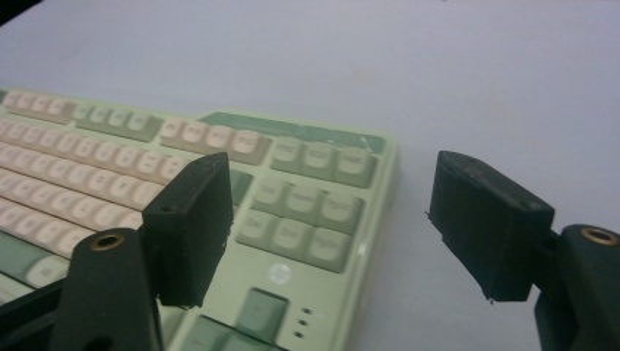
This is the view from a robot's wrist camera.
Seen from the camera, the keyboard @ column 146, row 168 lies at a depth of 19.2 cm.
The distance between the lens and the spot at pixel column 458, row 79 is 24.5 cm.
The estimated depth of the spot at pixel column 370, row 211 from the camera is 15.9 cm.
